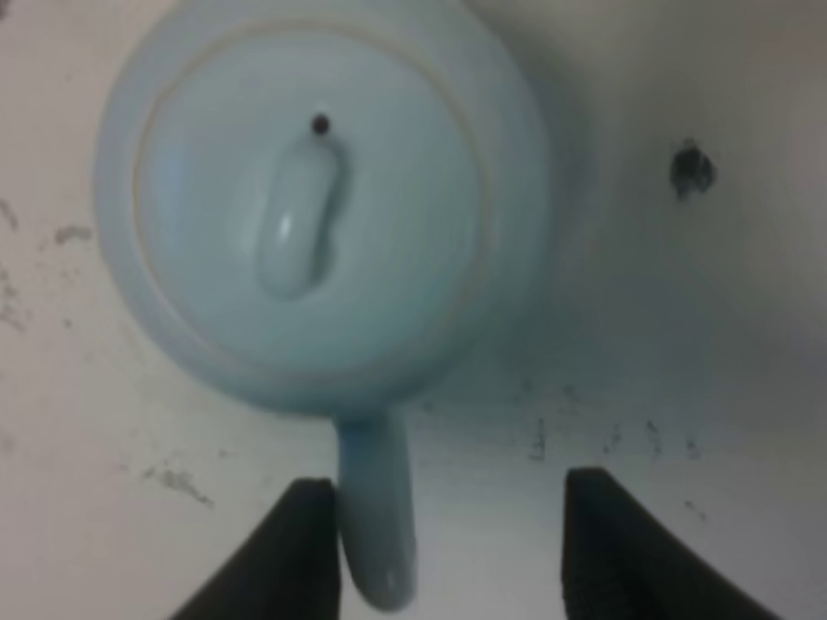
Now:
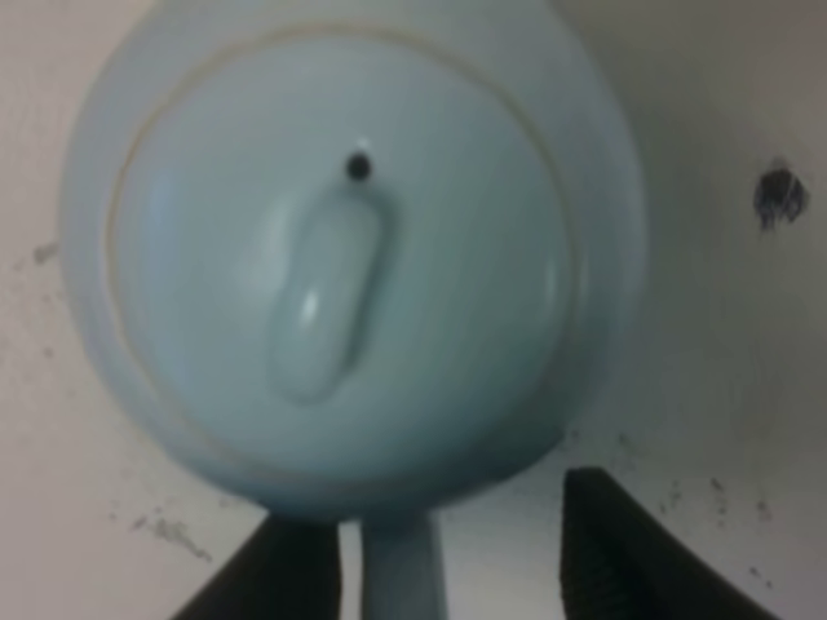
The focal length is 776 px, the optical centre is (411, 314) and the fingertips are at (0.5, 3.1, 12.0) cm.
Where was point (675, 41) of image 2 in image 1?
[597, 42]
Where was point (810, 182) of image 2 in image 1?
[718, 159]
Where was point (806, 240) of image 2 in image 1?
[717, 209]
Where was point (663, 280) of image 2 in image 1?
[596, 246]
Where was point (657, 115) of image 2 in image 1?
[584, 105]
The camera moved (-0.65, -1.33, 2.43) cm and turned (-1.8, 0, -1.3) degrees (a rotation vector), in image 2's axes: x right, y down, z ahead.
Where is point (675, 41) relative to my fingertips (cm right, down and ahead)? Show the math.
Match in image 1: (597, 42)
Lens distortion: small
With the camera's turn undone = (597, 42) rotated by (1.8, 0, 1.3) degrees = (606, 19)
Disparity in x = 606 - 675 = -69 px
Pixels from centre = 606 - 411 = 195 px
Depth = (focal length × move right - pixels from centre × move ahead) / disparity = (776 × (-0.65) - 195 × 2.43) / (-69) = (-504.4 - 473.85) / (-69) = -978.25 / (-69) = 14.2 cm
Right of the camera = (x - centre x) × depth / focal length = (675 - 411) × 14.2 / 776 = 4.8 cm
Down from the camera = (y - centre y) × depth / focal length = (41 - 314) × 14.2 / 776 = -5.0 cm
From the fingertips = (right, down, depth) - fingertips = (4.8, -5.0, 14.2) - (0.5, 3.1, 12.0) = (4.3, -8.1, 2.2) cm
Between the fingers? no
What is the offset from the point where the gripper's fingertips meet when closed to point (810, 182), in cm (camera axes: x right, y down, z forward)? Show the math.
Match in image 1: (718, 159)
Lens distortion: small
With the camera's turn undone = (718, 159) rotated by (1.8, 0, 1.3) degrees = (724, 141)
Disparity in x = 724 - 810 = -86 px
Pixels from centre = 724 - 411 = 313 px
Depth = (focal length × move right - pixels from centre × move ahead) / disparity = (776 × (-0.65) - 313 × 2.43) / (-86) = (-504.4 - 760.59) / (-86) = -1264.99 / (-86) = 14.7 cm
Right of the camera = (x - centre x) × depth / focal length = (810 - 411) × 14.7 / 776 = 7.6 cm
Down from the camera = (y - centre y) × depth / focal length = (182 - 314) × 14.7 / 776 = -2.5 cm
From the fingertips = (right, down, depth) - fingertips = (7.6, -2.5, 14.7) - (0.5, 3.1, 12.0) = (7.1, -5.6, 2.7) cm
Between the fingers? no
